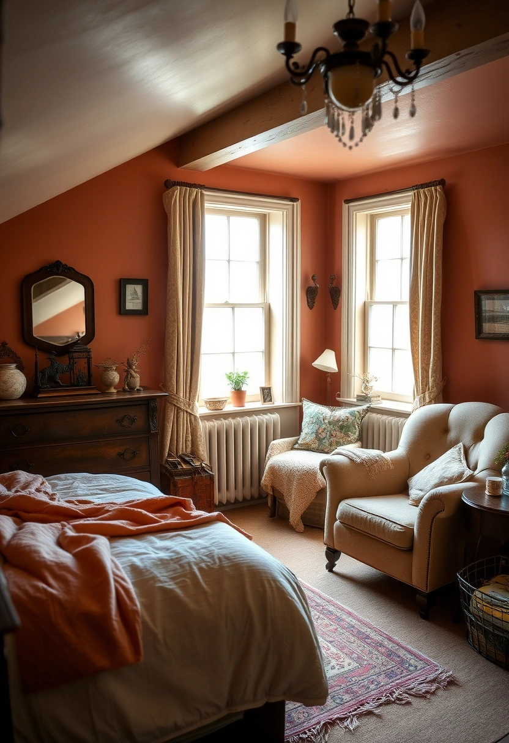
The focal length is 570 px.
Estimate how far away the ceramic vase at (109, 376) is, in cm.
407.8
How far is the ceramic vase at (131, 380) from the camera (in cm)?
414.8
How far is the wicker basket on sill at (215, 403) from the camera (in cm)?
478.5
